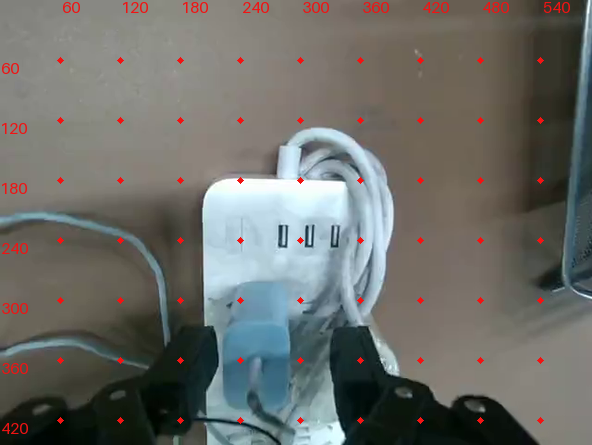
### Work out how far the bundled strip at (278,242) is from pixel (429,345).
About 185 mm

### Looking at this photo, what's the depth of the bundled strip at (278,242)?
About 184 mm

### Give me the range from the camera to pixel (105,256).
About 186 mm

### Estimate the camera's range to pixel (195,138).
About 191 mm

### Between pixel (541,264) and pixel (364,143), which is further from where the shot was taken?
Pixel (541,264)

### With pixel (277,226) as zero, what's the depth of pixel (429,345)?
About 112 mm

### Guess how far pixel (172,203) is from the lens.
About 194 mm

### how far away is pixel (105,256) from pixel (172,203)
About 44 mm

